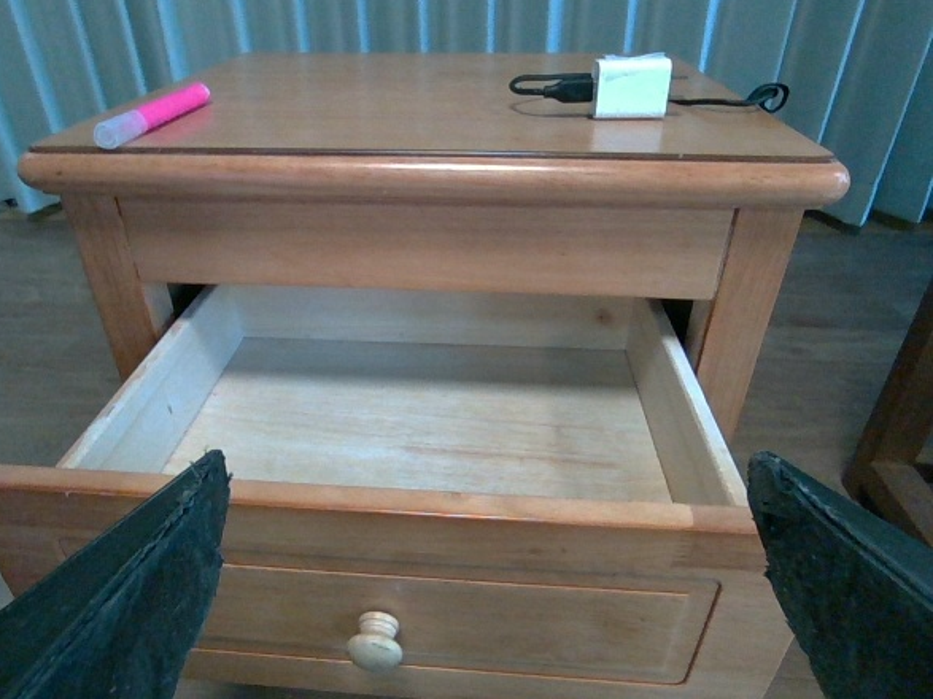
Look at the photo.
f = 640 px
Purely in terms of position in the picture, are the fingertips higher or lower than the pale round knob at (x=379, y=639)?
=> The fingertips are higher in the picture.
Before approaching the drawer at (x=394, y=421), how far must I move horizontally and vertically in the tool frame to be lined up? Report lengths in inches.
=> To center the drawer at (x=394, y=421) on the tool axis, the gripper moves 1.2 in to the left and 8.5 in down.
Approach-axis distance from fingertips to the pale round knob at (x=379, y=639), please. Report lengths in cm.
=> Approx. 9.2 cm.
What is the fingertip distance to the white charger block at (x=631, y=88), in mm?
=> Around 379 mm to the white charger block at (x=631, y=88).
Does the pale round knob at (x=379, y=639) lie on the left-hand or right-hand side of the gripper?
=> Hmm, left.
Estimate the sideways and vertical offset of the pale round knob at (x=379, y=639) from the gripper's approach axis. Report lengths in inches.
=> The alignment correction needed for the pale round knob at (x=379, y=639) in the gripper's own frame is 1.1 in to the left and 7.3 in down.
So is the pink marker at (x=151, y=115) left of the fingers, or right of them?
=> My answer: left.
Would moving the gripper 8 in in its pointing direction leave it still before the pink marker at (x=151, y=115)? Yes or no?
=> Yes
